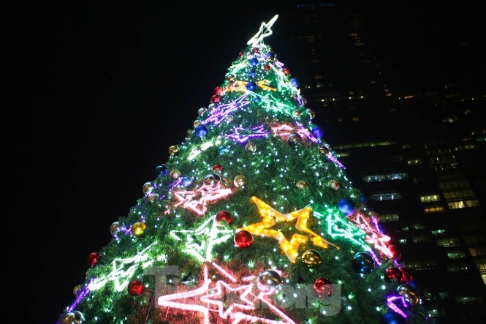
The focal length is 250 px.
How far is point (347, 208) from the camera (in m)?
3.383
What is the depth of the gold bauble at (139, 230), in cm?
334.6
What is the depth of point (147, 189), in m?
4.316
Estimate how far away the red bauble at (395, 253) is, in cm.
337.9
